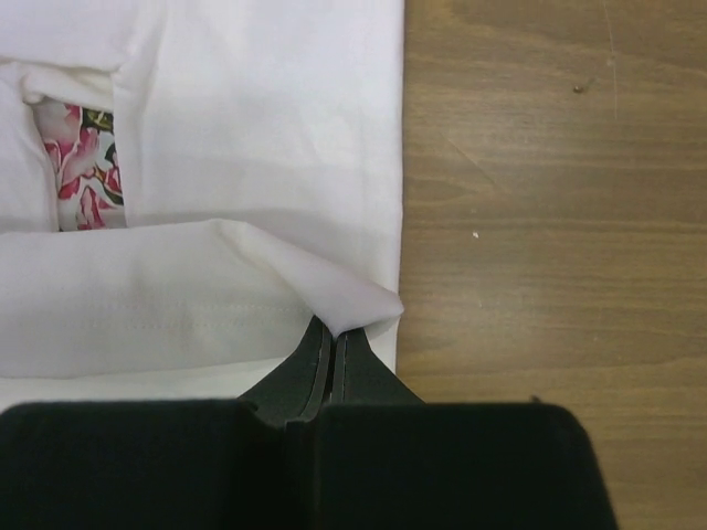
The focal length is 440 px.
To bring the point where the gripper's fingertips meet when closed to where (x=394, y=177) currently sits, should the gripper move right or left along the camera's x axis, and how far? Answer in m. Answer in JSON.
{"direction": "right", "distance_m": 0.022}

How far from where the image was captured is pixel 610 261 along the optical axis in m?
0.200

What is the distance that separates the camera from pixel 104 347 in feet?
0.461

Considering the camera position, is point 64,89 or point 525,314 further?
point 525,314

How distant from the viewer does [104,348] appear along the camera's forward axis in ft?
0.461

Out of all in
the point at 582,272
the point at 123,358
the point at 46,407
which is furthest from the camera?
the point at 582,272

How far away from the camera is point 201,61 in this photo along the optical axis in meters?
0.172

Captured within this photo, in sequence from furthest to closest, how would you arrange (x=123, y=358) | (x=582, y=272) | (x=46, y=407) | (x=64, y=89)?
(x=582, y=272), (x=64, y=89), (x=123, y=358), (x=46, y=407)

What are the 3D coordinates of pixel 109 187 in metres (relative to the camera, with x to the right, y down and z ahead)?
(-0.105, -0.034, 0.184)

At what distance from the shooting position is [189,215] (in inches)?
7.38

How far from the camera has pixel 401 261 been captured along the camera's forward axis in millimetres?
199

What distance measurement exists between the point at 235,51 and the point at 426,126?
8.3 centimetres

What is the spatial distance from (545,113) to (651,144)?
49mm

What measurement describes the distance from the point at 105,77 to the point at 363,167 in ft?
0.359

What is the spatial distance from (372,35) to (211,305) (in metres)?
0.121

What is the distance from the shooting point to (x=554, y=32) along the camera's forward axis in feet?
0.572

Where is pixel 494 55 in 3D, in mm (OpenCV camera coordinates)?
(57, -87, 177)

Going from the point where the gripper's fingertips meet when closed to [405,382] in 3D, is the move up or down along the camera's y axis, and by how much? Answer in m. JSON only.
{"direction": "down", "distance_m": 0.038}

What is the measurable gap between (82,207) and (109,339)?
0.254ft

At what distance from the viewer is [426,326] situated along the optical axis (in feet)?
0.681

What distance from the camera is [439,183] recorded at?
0.190 meters

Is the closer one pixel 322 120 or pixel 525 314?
pixel 322 120

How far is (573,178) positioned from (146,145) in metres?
0.184

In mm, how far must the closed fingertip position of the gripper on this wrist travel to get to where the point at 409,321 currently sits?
66

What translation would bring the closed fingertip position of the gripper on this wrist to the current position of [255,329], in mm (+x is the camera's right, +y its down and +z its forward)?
(-29, 2, 1)

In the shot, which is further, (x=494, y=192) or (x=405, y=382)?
(x=405, y=382)

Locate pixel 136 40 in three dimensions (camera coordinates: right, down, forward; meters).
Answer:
(-0.086, -0.089, 0.168)
